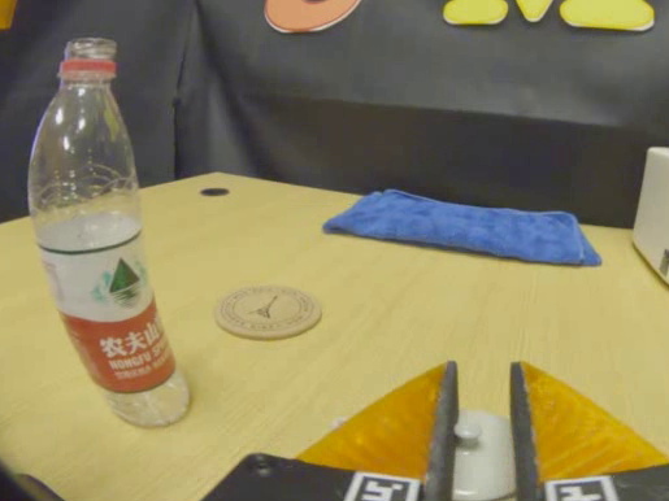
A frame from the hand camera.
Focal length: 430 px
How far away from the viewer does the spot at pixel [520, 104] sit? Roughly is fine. approx. 55 centimeters
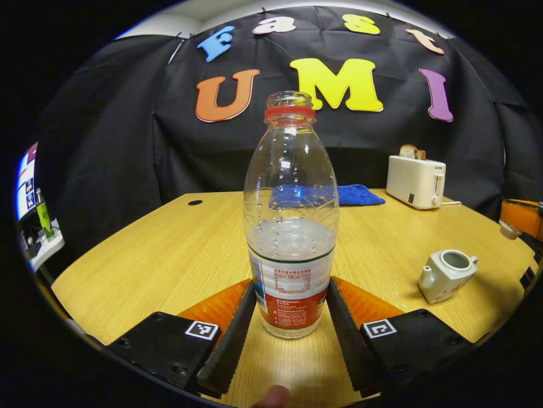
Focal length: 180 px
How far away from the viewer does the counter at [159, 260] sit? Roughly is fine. approx. 26 centimeters
